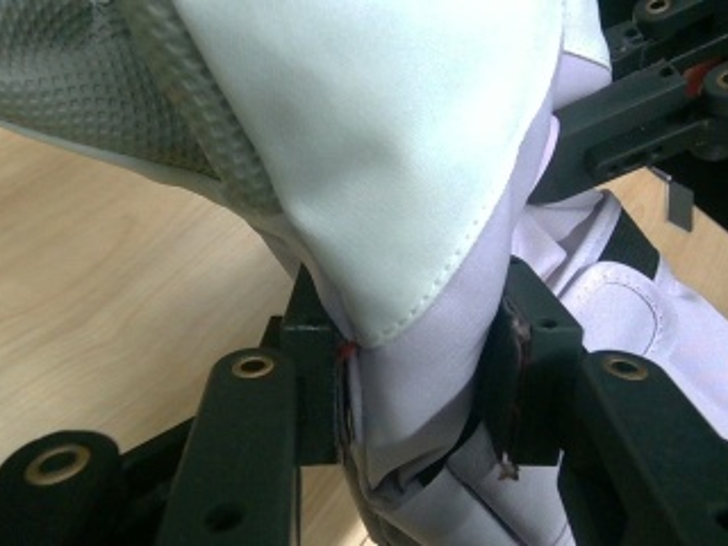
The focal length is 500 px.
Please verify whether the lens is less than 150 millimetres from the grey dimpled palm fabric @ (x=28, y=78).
Yes
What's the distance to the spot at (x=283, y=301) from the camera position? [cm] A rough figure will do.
26 centimetres
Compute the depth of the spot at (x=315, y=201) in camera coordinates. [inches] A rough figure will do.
3 inches
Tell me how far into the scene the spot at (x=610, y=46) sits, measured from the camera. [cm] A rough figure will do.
13 centimetres
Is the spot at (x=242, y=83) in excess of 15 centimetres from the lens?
No
